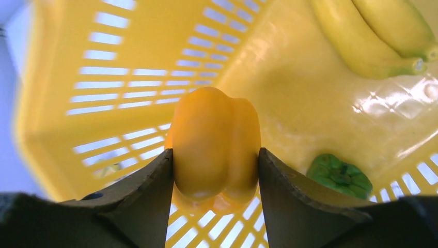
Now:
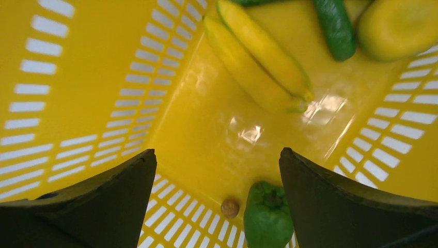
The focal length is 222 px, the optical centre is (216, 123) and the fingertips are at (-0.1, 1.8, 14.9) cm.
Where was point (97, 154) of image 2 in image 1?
[163, 92]
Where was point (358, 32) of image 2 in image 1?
out of view
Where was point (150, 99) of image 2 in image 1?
[217, 54]
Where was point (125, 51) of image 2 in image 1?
out of view
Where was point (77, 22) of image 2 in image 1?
out of view
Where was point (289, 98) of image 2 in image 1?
[397, 58]
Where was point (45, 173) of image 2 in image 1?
[117, 98]
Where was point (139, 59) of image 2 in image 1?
[213, 5]
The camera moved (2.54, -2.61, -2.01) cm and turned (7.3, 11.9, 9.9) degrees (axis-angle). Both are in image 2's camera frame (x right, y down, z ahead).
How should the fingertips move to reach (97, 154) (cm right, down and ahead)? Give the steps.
In image 1: (163, 92)
Lens distortion: small
Corrected for the turn = (163, 92) rotated by (-7.3, -11.9, -9.9) degrees = (109, 134)
Shift in y = 134 − 154 = -20 px
Pixels from centre = 134 − 123 = 11 px
Depth = (focal length × move down − pixels from centre × move ahead) ÷ shift = (222 × (-2.61) − 11 × (-2.01)) ÷ (-20) = (-579.42 − (-22.11)) ÷ (-20) = -557.31 ÷ (-20) = 27.9 cm
Right of the camera = (x − centre x) × depth ÷ focal length = (97 − 216) × 27.9 ÷ 222 = -15.0 cm
Down from the camera = (y − centre y) × depth ÷ focal length = (154 − 123) × 27.9 ÷ 222 = 3.9 cm
Offset = (right, down, depth) − fingertips = (-15.0, 3.9, 27.9) − (-0.1, 1.8, 14.9) = (-14.9, 2.1, 13.0) cm
Between the fingers? no
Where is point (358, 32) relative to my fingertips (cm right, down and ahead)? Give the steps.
In image 1: out of view, so can't triangulate
Estimated depth ≈ 25.0 cm
Right of the camera ≈ 16.2 cm
Down from the camera ≈ -10.3 cm
Offset = (right, down, depth) − fingertips = (16.2, -10.3, 25.0) − (-0.1, 1.8, 14.9) = (16.3, -12.1, 10.1) cm
Between the fingers? no
